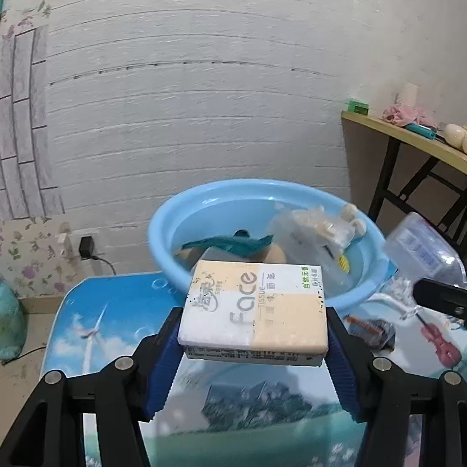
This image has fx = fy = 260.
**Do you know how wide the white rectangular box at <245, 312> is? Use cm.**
6.0 centimetres.

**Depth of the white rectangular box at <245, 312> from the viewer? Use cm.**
10.4 centimetres.

